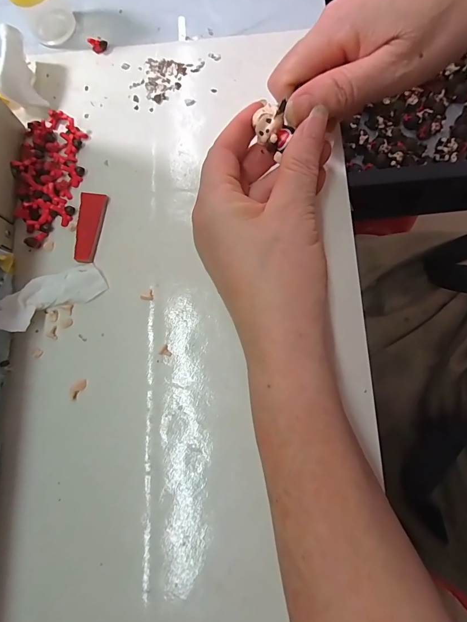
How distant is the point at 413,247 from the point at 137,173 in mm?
293

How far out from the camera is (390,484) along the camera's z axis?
1.070 ft

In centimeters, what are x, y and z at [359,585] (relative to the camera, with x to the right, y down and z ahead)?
(4.7, 10.3, 13.9)

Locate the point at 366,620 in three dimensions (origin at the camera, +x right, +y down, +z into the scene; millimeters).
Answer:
(48, 112, 135)

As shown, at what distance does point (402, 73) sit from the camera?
0.178 metres

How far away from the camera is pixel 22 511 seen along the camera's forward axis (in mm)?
206

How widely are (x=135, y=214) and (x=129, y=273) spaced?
44 mm

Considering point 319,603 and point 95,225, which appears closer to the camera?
point 319,603

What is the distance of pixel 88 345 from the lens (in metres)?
0.226

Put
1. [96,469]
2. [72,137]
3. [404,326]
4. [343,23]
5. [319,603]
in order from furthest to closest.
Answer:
[404,326] > [72,137] > [96,469] > [343,23] > [319,603]

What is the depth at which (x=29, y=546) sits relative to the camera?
0.204m

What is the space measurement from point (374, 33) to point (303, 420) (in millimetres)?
191

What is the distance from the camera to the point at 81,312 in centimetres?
23.0

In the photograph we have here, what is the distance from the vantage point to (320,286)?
16.4 cm

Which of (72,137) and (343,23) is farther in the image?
(72,137)

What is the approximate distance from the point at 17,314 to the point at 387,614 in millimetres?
234

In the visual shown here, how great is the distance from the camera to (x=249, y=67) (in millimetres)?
260

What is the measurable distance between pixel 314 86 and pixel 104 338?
193 mm

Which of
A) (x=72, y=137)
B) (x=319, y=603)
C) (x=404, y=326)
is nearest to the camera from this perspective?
(x=319, y=603)

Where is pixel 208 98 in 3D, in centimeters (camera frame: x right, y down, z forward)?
(-1.9, -16.1, 25.6)

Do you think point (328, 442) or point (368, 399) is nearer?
point (328, 442)

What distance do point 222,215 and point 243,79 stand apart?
158mm

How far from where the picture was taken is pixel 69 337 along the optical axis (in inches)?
8.95
